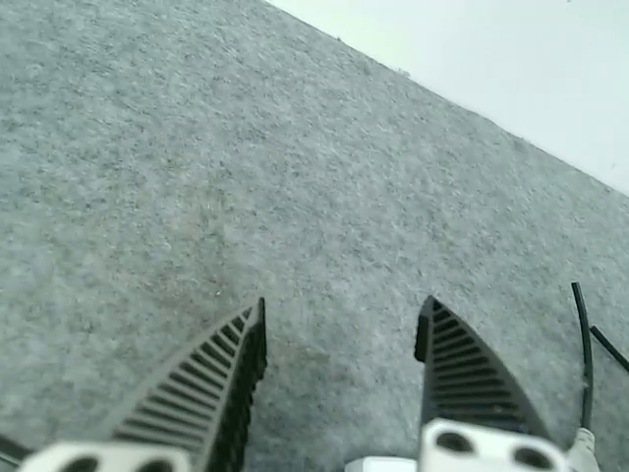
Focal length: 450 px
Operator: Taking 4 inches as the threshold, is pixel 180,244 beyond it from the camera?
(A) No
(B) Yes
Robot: (B) Yes
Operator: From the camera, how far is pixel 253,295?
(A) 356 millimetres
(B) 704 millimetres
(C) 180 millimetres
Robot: (C) 180 millimetres
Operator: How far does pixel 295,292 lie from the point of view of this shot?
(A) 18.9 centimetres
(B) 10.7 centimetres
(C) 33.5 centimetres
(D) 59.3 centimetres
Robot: (A) 18.9 centimetres
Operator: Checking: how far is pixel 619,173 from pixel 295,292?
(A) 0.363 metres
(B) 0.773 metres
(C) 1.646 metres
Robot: (A) 0.363 metres
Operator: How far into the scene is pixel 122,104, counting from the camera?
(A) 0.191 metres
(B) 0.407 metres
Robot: (A) 0.191 metres
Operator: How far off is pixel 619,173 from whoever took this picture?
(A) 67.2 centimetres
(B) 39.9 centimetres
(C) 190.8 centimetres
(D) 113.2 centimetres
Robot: (B) 39.9 centimetres
